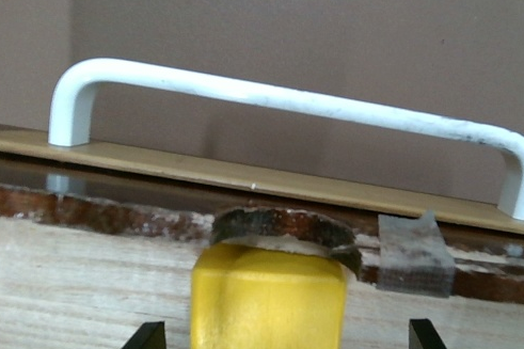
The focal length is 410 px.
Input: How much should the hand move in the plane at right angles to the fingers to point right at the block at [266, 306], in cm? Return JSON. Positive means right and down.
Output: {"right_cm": -0.5, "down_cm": -2.5}
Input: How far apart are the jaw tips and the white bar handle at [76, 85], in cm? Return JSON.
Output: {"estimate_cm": 11.5}
